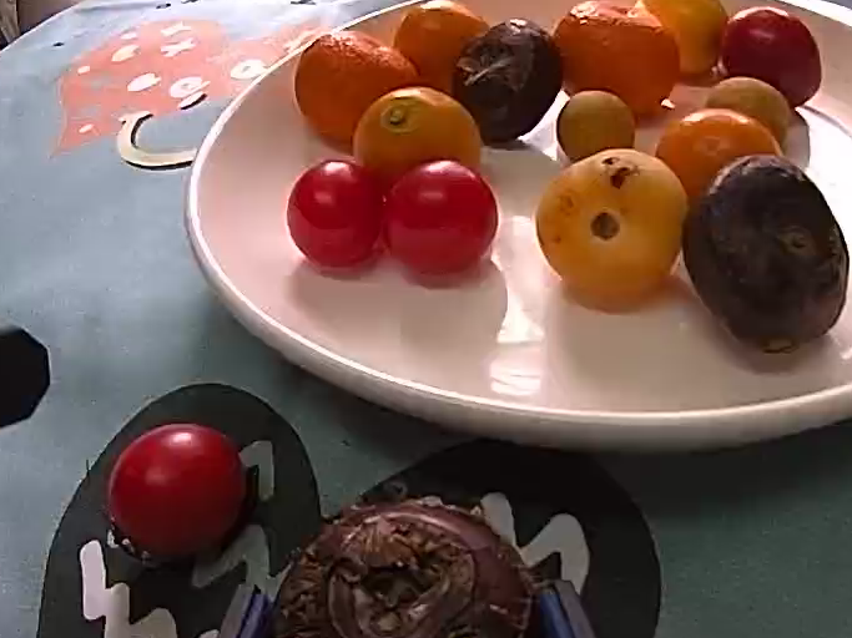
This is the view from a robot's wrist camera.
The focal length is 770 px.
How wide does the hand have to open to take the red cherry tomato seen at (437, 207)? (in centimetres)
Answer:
The red cherry tomato seen at (437, 207): about 2.9 cm.
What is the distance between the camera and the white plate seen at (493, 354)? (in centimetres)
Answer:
Looks like 18.4 cm.
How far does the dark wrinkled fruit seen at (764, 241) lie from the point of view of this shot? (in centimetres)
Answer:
Around 15.2 cm.
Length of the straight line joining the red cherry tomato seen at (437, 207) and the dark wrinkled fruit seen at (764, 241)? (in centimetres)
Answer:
Best guess: 8.1 cm.
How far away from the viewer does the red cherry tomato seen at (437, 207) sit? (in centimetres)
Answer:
19.0 cm.
